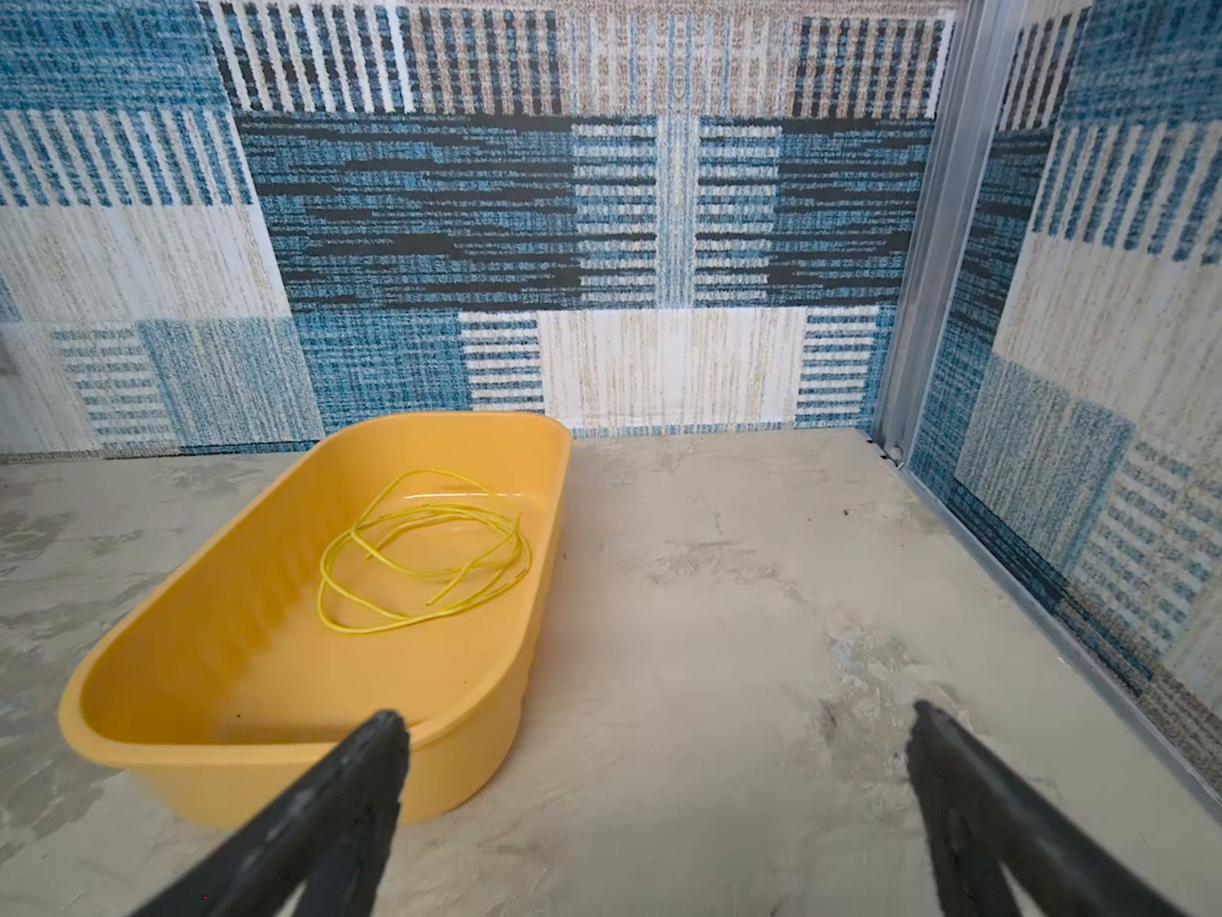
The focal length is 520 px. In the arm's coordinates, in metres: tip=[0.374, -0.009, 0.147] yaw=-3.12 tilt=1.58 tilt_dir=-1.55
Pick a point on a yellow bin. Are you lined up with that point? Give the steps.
Yellow bin: pixel (211, 698)
Going straight down, the gripper lands: below the picture
Error right in the picture ~ -0.204 m
Error up in the picture ~ 0.105 m
Picture right, in the arm's axes = (cos(yaw), sin(yaw)) = (cos(-3.12), sin(-3.12)) = (-1.000, -0.022)
Picture up, in the arm's axes = (-sin(yaw), cos(yaw)) = (0.022, -1.000)
Move = error right * picture right + error up * picture up = -0.204 * (-1.000, -0.022) + 0.105 * (0.022, -1.000) = (0.206, -0.101) m
New position = tip + move = (0.374, -0.009) + (0.206, -0.101) = (0.580, -0.110) m
Length of the move = sqrt(0.206**2 + (-0.101)**2) = 0.229 m
Lined up (within 0.02 m)? 0.229 >= 0.02, so no
